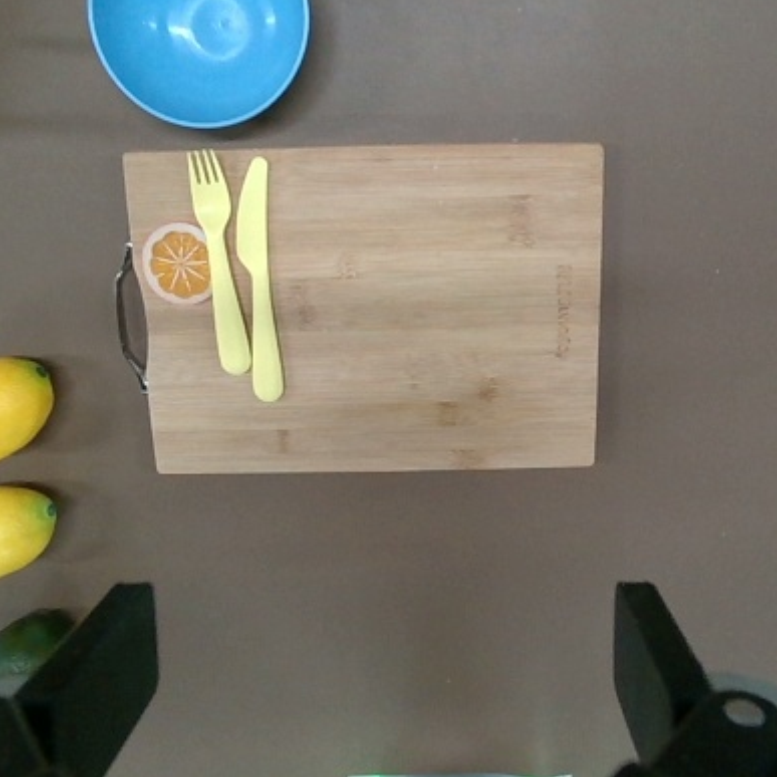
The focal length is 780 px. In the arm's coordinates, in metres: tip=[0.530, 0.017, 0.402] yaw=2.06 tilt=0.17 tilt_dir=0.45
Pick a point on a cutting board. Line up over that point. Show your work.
Cutting board: pixel (436, 268)
Spot straight below the gripper: (423, 251)
Gap right in the image ≈ 0.008 m
Gap up in the image ≈ -0.012 m
Image right, in the arm's axes = (cos(yaw), sin(yaw)) = (cos(2.06), sin(2.06)) = (-0.470, 0.883)
Image up, in the arm's axes = (-sin(yaw), cos(yaw)) = (-0.883, -0.470)
Move = gap right × image right + gap up × image up = 0.008 × (-0.470, 0.883) + (-0.012) × (-0.883, -0.470) = (0.007, 0.013) m
Target = tip + move = (0.530, 0.017) + (0.007, 0.013) = (0.537, 0.030) m
Distance to move = √(0.007² + 0.013²) = 0.015 m
Lined up before moving (within 0.02 m)? 0.015 < 0.02, so yes
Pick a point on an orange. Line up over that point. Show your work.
Orange: pixel (173, 266)
Spot straight below the gripper: (423, 251)
Gap right in the image ≈ -0.174 m
Gap up in the image ≈ -0.006 m
Image right, in the arm's axes = (cos(yaw), sin(yaw)) = (cos(2.06), sin(2.06)) = (-0.470, 0.883)
Image up, in the arm's axes = (-sin(yaw), cos(yaw)) = (-0.883, -0.470)
Move = gap right × image right + gap up × image up = -0.174 × (-0.470, 0.883) + (-0.006) × (-0.883, -0.470) = (0.087, -0.151) m
Target = tip + move = (0.530, 0.017) + (0.087, -0.151) = (0.617, -0.134) m
Distance to move = √(0.087² + (-0.151)²) = 0.174 m
Lined up before moving (within 0.02 m)? 0.174 ≥ 0.02, so no
